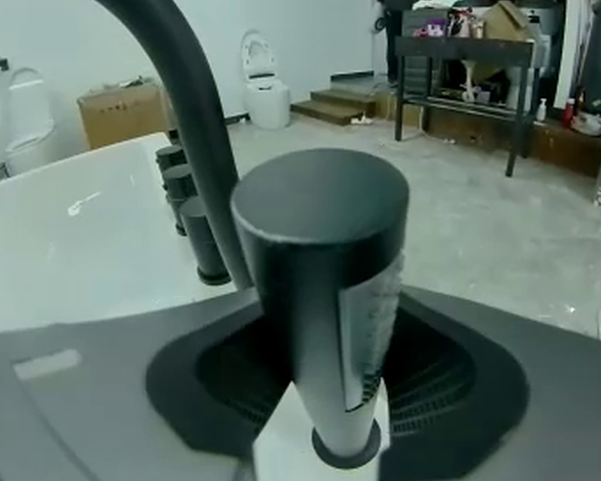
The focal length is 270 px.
Guess how far the tall curved black spout at column 164, row 34 is from the lens. Answer in a sentence. Its depth is about 9 centimeters.
Need to know the nearer one: the spot at pixel column 487, row 50 or the spot at pixel column 126, row 140. Tell me briefly. Should be the spot at pixel column 487, row 50.
What depth does the camera see the spot at pixel column 362, row 115 at? Answer in a sentence. The spot at pixel column 362, row 115 sits about 246 centimeters away.
Depth-wise, the spot at pixel column 409, row 14 or the spot at pixel column 300, row 43: which comes first? Answer in a sentence. The spot at pixel column 409, row 14 is the nearer one.
Depth to the spot at pixel column 543, row 14, please. Answer in a sentence. It's 130 centimeters away.
Depth to the spot at pixel column 110, row 55, please. Tell me briefly. Somewhere near 184 centimeters.
